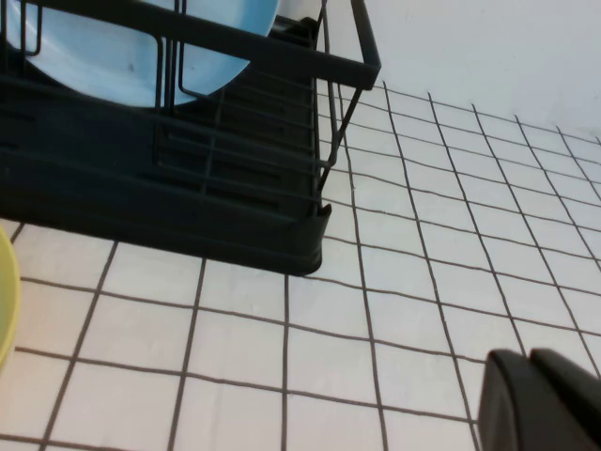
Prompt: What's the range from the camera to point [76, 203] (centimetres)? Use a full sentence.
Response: Along the camera's viewing axis, point [76, 203] is 25.9 cm out.

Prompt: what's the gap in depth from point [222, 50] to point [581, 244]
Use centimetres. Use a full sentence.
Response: The range offset of point [581, 244] beyond point [222, 50] is 15.6 cm.

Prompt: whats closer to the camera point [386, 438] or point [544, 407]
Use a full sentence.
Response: Of point [386, 438] and point [544, 407], nearest the camera position is point [544, 407].

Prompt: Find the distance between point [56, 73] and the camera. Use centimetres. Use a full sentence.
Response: From the viewpoint of this photo, point [56, 73] is 31.0 cm away.

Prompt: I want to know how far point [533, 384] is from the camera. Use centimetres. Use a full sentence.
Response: Point [533, 384] sits 9.6 cm from the camera.

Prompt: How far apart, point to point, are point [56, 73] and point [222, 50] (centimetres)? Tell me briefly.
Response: Straight-line distance, point [56, 73] to point [222, 50]: 13.9 cm.

